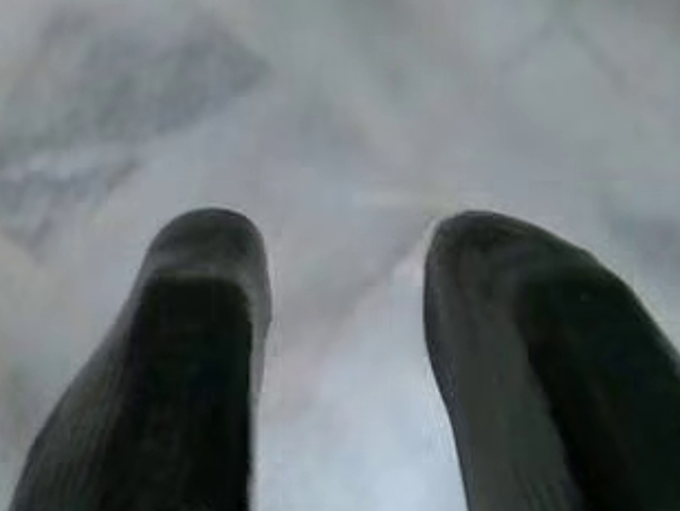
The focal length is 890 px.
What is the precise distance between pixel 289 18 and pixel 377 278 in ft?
0.761

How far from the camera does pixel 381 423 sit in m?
0.673

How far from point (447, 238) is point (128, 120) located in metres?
0.645

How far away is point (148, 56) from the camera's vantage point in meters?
0.722

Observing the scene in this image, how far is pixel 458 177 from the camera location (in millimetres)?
732

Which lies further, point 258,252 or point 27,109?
point 27,109

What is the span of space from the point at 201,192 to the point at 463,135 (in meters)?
0.218

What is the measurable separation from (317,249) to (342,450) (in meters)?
0.154

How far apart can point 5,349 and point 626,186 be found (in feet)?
1.681

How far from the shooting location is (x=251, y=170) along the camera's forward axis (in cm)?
70.9

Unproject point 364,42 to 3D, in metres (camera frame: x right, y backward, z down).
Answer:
(0.017, -0.752, -0.176)

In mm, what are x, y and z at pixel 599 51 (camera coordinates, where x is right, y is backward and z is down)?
(217, -801, -174)

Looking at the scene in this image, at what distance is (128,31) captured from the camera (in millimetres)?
725

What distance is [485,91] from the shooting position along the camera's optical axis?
759 mm

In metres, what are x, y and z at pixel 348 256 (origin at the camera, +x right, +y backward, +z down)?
(0.004, -0.702, 0.001)

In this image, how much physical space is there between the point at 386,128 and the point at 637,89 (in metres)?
0.226

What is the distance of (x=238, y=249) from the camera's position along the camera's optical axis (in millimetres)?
85

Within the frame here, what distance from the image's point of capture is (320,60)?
0.742 m

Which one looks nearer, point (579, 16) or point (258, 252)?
point (258, 252)

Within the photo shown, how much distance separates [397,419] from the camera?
2.216 ft
